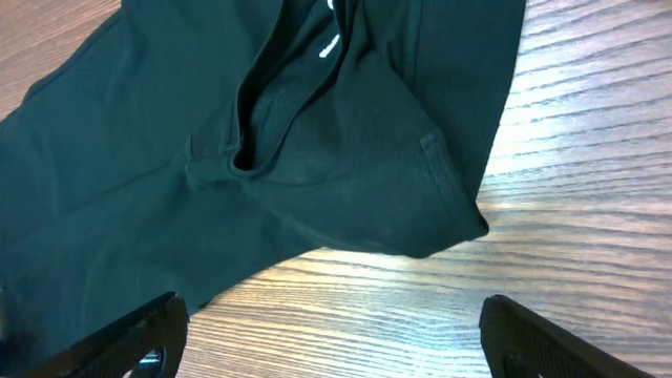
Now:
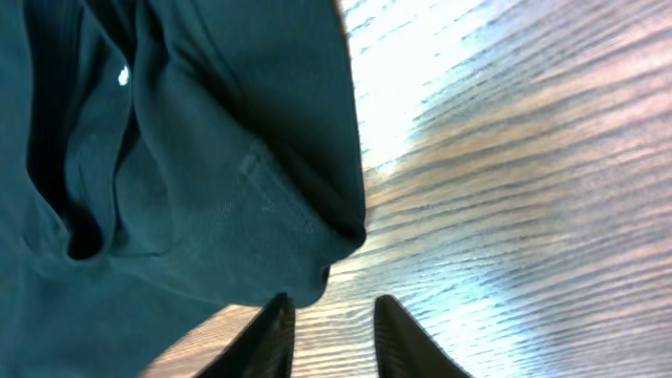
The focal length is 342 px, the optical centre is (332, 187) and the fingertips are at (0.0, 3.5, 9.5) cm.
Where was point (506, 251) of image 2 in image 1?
[596, 317]
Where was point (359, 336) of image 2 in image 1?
[433, 344]
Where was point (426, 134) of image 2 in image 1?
[561, 201]
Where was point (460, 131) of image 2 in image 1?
[592, 208]
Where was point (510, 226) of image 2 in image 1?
[608, 298]
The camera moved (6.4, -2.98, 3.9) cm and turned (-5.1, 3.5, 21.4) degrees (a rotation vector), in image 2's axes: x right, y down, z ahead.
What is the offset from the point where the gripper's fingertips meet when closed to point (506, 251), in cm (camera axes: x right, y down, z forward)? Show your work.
Same point in image 1: (596, 317)
Lens distortion: small
Corrected for the turn = (596, 317) rotated by (5.1, -3.5, -21.4) degrees = (582, 185)
Disparity in x = 582 - 506 = 76 px
Pixels from centre = 582 - 332 = 250 px
Depth = (focal length * move right - pixels from centre * move ahead) / disparity = (342 * 6.4 - 250 * 3.9) / 76 = (2188.8 - 975) / 76 = 1213.8 / 76 = 16.0 cm
Right of the camera = (x - centre x) * depth / focal length = (506 - 332) * 16.0 / 342 = 8.1 cm
Down from the camera = (y - centre y) * depth / focal length = (251 - 187) * 16.0 / 342 = 3.0 cm
Offset = (right, down, depth) - fingertips = (8.1, 3.0, 16.0) - (0.0, 3.5, 9.5) = (8.1, -0.5, 6.5) cm
Between the fingers? no
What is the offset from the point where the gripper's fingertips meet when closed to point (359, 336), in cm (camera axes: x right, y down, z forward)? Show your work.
Same point in image 1: (433, 344)
Lens distortion: small
Corrected for the turn = (433, 344) rotated by (5.1, -3.5, -21.4) degrees = (450, 266)
Disparity in x = 450 - 359 = 91 px
Pixels from centre = 450 - 332 = 118 px
Depth = (focal length * move right - pixels from centre * move ahead) / disparity = (342 * 6.4 - 118 * 3.9) / 91 = (2188.8 - 460.2) / 91 = 1728.6 / 91 = 19.0 cm
Right of the camera = (x - centre x) * depth / focal length = (359 - 332) * 19.0 / 342 = 1.5 cm
Down from the camera = (y - centre y) * depth / focal length = (336 - 187) * 19.0 / 342 = 8.3 cm
Offset = (right, down, depth) - fingertips = (1.5, 8.3, 19.0) - (0.0, 3.5, 9.5) = (1.5, 4.8, 9.5) cm
Between the fingers? no
